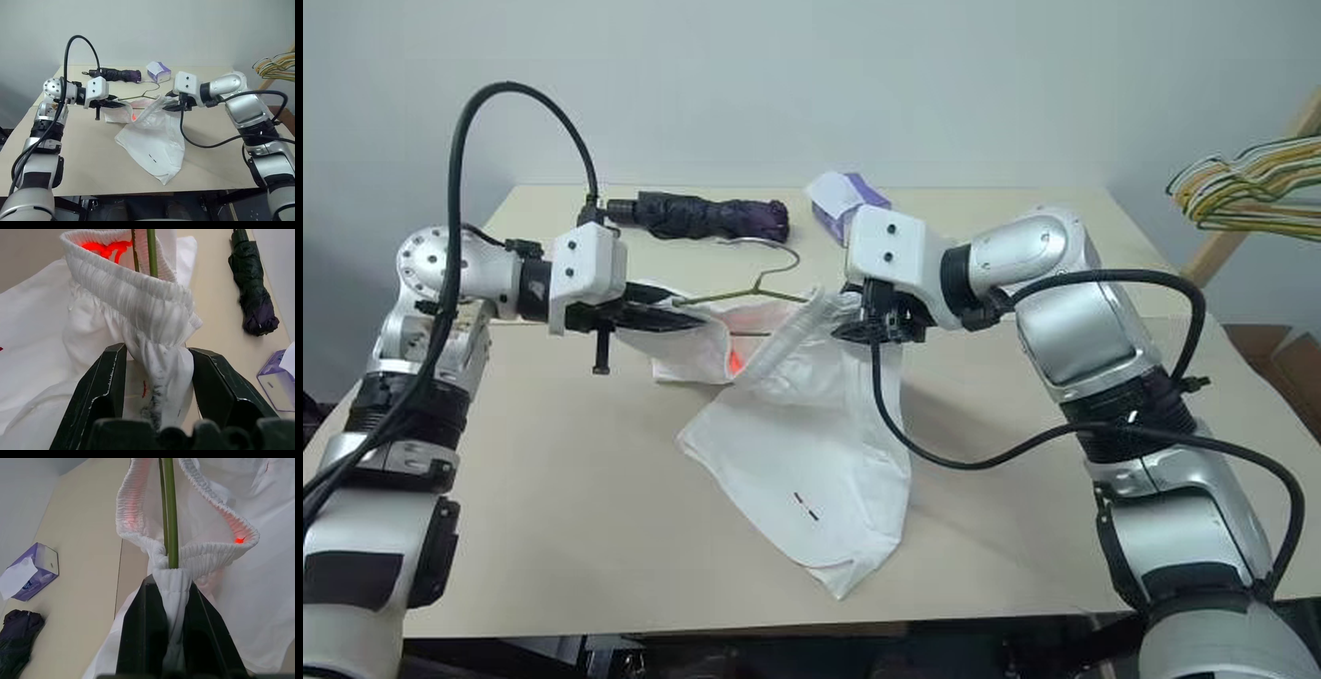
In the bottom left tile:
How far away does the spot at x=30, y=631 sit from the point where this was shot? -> Approx. 35.0 centimeters
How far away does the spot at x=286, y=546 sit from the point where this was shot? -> Approx. 20.8 centimeters
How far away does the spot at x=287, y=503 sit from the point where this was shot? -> Approx. 22.9 centimeters
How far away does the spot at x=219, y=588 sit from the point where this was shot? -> Approx. 22.0 centimeters
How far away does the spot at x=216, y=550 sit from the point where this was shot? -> Approx. 8.5 centimeters
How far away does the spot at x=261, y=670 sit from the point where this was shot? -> Approx. 17.2 centimeters
